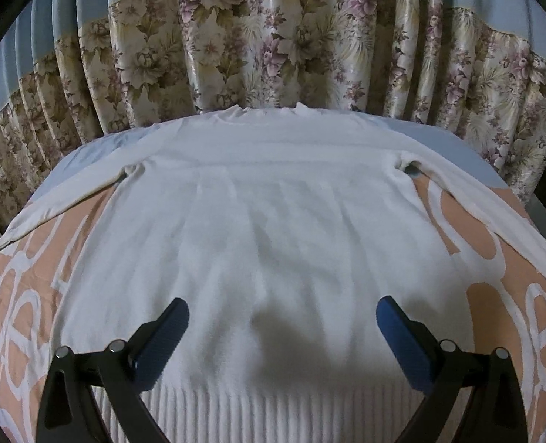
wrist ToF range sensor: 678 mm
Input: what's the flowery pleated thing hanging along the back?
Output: a floral curtain
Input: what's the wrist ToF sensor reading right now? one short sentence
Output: The wrist ToF range sensor reads 678 mm.
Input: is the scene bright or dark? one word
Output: Bright
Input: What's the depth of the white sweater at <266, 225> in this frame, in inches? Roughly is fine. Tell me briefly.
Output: Somewhere near 8 in.
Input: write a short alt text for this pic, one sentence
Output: A white long-sleeved top lies spread out on a bed between two dark gripper fingers, with floral fabric behind it.
